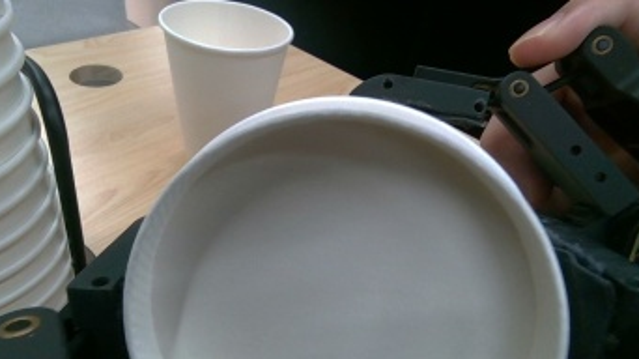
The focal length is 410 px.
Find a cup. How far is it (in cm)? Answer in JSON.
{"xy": [227, 38], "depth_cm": 31.0}
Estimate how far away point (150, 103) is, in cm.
38.8
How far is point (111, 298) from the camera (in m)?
0.070
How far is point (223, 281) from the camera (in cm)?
7.6
